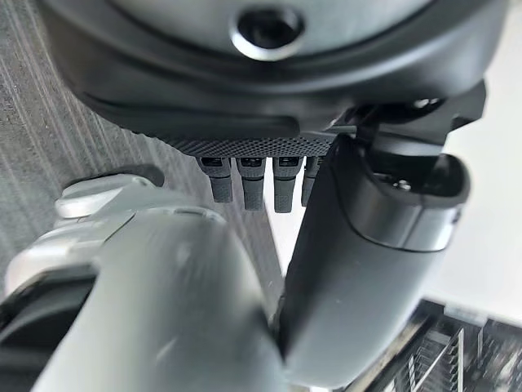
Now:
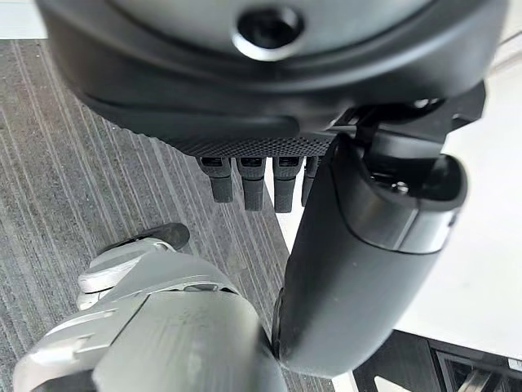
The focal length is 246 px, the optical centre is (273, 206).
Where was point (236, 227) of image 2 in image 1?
hidden
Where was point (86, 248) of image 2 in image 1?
[48, 181]
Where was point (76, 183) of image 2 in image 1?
[31, 109]
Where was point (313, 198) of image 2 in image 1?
on the gripper
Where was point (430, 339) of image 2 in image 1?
hidden
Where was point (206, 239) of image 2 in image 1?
[180, 181]
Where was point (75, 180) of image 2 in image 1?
[30, 106]
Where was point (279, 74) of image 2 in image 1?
on the gripper
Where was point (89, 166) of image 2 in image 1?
[44, 90]
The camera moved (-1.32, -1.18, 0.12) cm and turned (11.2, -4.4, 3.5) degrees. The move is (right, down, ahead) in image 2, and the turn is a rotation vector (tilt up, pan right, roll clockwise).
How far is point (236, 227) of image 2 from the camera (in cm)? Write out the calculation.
Same point in image 1: hidden, so can't triangulate
Depth by eye: about 65.9 cm
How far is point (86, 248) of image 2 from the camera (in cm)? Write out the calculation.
Same point in image 1: (48, 181)
Lens distortion: small
With the camera's turn undone = (48, 181) rotated by (-11.2, 4.4, -3.5) degrees = (80, 242)
Disparity in x = 80 - 86 = -6 px, too small to triangulate
Depth by eye: about 49.7 cm
